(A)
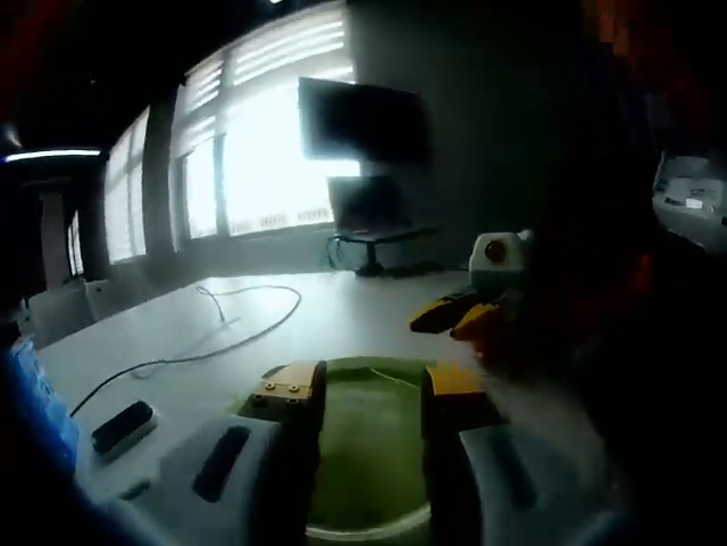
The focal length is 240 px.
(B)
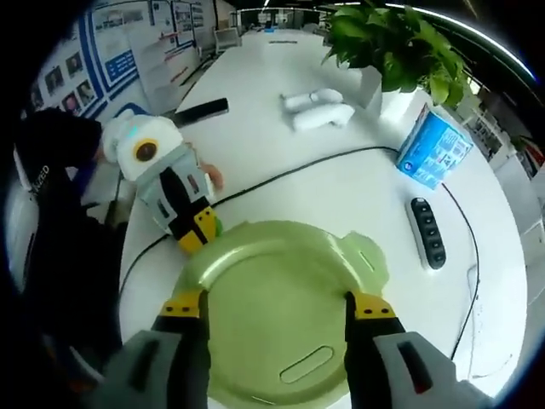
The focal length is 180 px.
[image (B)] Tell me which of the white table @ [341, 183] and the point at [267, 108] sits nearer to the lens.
The white table @ [341, 183]
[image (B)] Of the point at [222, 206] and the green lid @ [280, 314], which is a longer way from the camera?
The point at [222, 206]
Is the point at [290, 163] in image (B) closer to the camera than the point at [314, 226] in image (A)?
Yes
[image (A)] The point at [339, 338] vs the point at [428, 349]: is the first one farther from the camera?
Yes
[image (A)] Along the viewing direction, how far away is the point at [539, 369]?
218 mm
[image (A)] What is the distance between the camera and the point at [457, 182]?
1047 mm
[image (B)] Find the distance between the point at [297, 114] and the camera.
298 mm
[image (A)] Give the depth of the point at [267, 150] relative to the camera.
1388 mm
